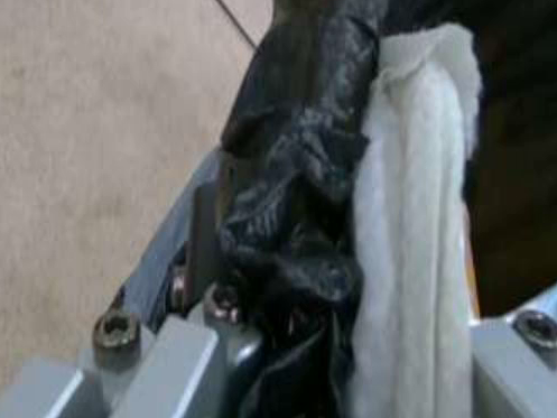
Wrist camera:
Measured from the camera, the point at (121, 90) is 0.788 metres away.
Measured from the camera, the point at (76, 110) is 0.716 metres away.
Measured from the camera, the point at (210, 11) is 1.051 metres away.
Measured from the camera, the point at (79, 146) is 0.691 metres away.
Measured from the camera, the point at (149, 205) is 0.718 metres away.
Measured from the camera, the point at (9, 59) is 0.681 metres away.
